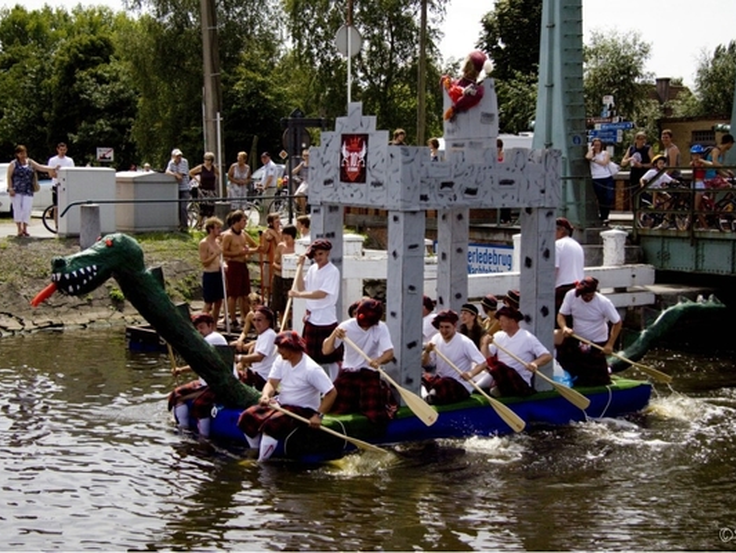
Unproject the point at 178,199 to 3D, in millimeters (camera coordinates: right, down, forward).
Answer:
(-3651, -1479, 23149)

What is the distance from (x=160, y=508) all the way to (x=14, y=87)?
2294 inches

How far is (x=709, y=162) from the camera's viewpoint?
19.6 meters

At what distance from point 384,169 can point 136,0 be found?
34245mm

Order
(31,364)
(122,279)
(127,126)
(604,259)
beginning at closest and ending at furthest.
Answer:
(122,279) → (31,364) → (604,259) → (127,126)

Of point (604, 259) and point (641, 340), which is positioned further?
point (604, 259)

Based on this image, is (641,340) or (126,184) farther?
(126,184)

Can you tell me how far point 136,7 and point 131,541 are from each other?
37.2m

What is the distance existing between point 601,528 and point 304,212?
15749 mm

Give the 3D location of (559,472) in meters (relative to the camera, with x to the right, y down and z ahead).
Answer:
(1.84, 1.87, 11.52)

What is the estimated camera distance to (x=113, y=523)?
32.2ft

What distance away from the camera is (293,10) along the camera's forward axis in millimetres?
41537

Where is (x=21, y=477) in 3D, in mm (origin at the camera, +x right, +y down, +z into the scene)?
(-3200, 1855, 11059)

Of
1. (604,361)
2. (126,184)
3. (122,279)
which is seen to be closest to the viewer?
(122,279)

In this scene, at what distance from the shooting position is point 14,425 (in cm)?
1315

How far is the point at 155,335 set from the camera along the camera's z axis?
18.2 meters

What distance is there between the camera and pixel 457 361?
42.2 feet

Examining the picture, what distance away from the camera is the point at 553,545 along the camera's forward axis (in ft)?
30.7

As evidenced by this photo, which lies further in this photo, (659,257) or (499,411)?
(659,257)

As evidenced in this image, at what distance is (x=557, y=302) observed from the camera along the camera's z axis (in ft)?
48.7

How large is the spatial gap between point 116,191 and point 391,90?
794 inches

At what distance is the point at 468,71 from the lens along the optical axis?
1296cm

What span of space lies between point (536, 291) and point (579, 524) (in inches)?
151
